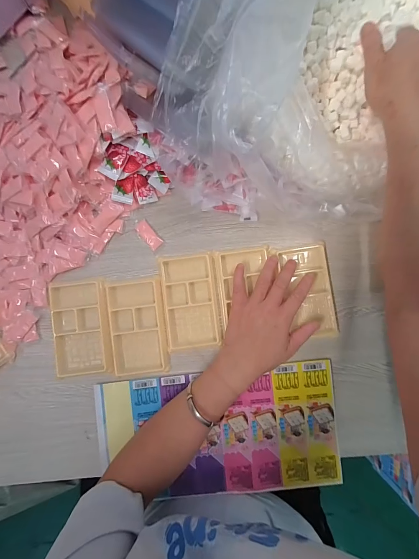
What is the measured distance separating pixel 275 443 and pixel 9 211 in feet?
1.614

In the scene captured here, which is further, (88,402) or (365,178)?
(88,402)

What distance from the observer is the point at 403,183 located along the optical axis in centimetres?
27.7

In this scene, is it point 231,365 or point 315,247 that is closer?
point 231,365

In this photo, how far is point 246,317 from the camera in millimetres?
356

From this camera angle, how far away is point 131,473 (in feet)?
1.027

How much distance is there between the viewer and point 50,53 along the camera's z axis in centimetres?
38.6

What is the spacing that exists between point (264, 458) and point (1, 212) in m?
0.501

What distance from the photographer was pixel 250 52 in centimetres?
25.4

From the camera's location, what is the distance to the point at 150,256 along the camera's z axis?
0.393 metres

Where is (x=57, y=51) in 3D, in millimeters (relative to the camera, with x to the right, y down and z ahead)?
(-215, -324, 383)

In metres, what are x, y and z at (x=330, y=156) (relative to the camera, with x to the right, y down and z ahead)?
(0.156, -0.159, 0.348)

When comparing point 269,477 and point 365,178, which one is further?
point 269,477

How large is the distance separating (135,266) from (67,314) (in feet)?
0.388

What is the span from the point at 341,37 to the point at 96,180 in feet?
1.262

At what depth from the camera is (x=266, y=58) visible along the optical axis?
26.7cm

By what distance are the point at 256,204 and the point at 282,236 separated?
0.060 meters

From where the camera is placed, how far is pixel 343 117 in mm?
384

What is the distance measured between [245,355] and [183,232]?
19.3 cm

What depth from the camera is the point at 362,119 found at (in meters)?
0.385

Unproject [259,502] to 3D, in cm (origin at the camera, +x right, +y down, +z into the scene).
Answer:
(7.1, 31.3, 37.9)
